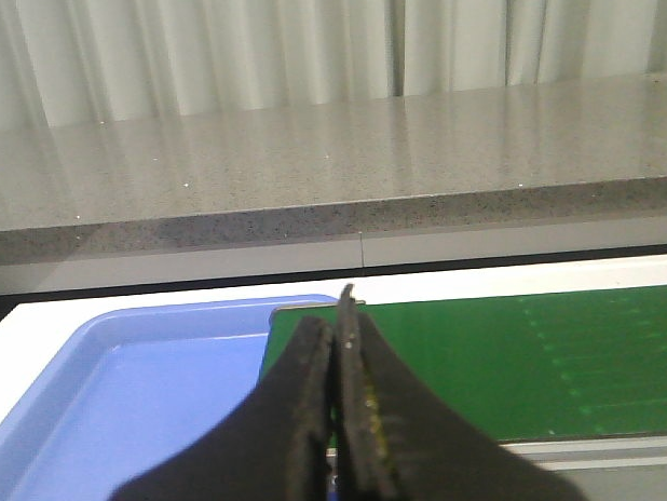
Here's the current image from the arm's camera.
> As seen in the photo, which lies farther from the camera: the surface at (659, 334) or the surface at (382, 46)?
the surface at (382, 46)
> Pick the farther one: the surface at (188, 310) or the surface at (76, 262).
the surface at (76, 262)
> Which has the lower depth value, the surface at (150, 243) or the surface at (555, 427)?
the surface at (555, 427)
